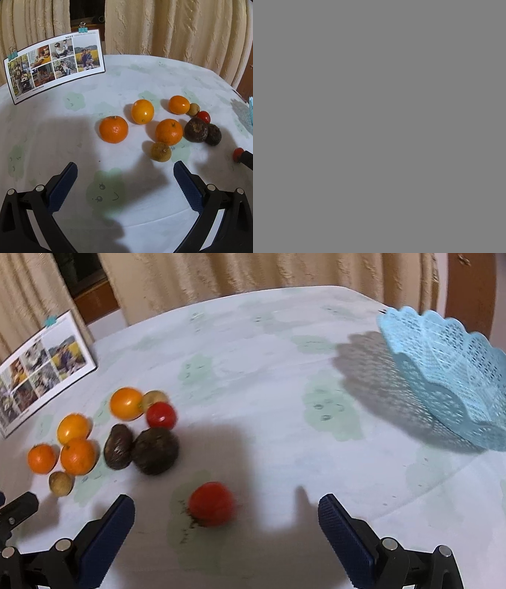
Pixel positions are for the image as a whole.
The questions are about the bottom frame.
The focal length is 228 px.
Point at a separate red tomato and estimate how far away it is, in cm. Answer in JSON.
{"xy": [211, 503], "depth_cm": 12.2}
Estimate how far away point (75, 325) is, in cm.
34.3
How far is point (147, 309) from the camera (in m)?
0.63
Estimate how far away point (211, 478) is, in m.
0.16
